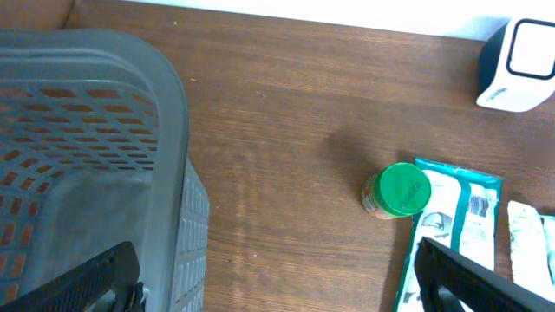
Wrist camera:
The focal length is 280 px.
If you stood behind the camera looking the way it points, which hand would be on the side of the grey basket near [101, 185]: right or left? Left.
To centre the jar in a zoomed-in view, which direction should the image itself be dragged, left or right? Left.
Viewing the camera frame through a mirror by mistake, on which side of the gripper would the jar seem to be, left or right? Left.
